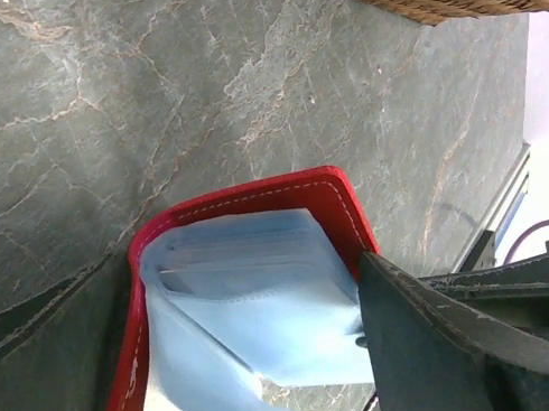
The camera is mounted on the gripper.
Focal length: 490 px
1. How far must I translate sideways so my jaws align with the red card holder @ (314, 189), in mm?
22mm right
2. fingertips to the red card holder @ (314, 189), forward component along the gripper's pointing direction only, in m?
0.011m
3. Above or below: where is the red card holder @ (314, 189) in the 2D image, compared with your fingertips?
above
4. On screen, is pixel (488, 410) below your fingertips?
yes
